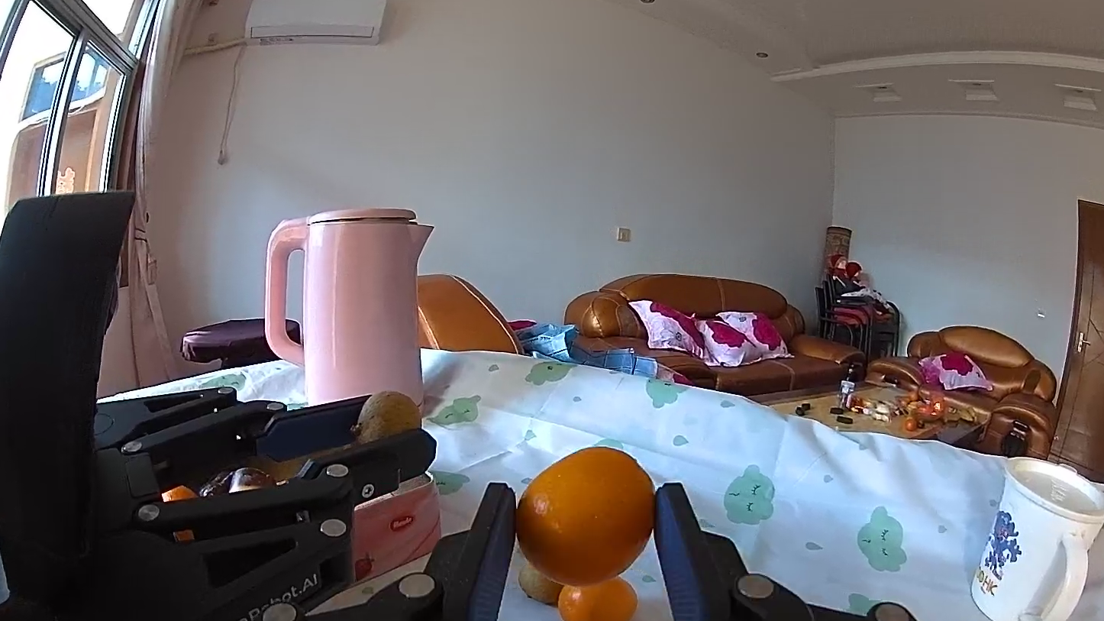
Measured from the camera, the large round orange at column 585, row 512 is 4 in away.
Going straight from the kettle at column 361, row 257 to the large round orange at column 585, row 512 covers 16 in.
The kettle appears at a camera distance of 16 in.
